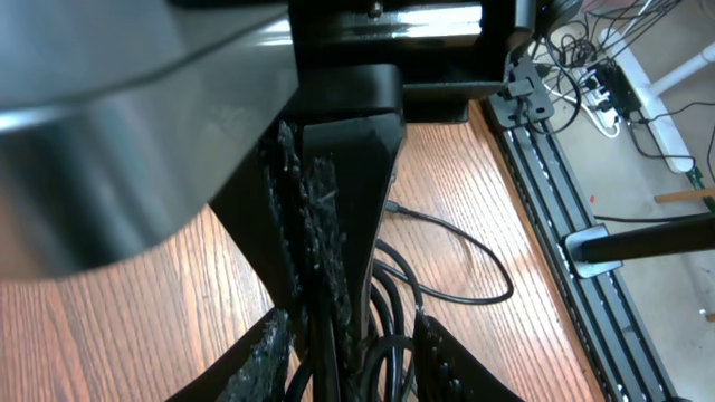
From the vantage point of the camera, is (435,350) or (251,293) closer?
(435,350)

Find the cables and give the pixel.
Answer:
(385, 325)

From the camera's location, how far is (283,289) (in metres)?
0.09

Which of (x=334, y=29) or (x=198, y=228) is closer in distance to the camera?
(x=334, y=29)

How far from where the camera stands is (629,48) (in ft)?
5.00

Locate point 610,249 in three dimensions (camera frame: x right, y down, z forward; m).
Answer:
(0.236, 0.045, 0.337)

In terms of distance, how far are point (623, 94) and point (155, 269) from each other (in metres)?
1.75

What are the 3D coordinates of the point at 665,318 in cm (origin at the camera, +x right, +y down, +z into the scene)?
(106.6, 40.8, 125.0)

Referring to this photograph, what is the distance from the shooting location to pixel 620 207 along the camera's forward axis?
4.450ft

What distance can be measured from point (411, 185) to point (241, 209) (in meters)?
0.33

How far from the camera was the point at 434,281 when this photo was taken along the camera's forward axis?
37.3 centimetres

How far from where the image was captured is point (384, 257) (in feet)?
1.23

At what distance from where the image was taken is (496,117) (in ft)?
1.30

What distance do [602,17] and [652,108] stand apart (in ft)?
1.36

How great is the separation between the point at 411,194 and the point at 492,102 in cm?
13.6

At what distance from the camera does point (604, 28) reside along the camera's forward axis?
4.671ft

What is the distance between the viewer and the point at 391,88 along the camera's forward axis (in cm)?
6.9

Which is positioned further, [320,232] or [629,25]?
[629,25]
